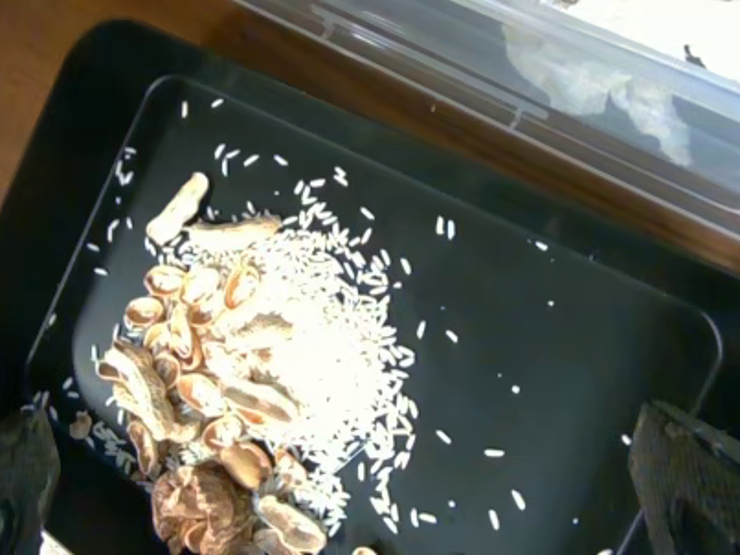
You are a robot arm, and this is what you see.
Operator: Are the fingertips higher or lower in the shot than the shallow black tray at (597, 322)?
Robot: Lower
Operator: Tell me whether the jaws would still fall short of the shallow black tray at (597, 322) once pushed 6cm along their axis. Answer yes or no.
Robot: Yes
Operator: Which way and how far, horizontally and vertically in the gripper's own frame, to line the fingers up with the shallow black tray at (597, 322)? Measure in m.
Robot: Right by 0.09m, down by 0.05m
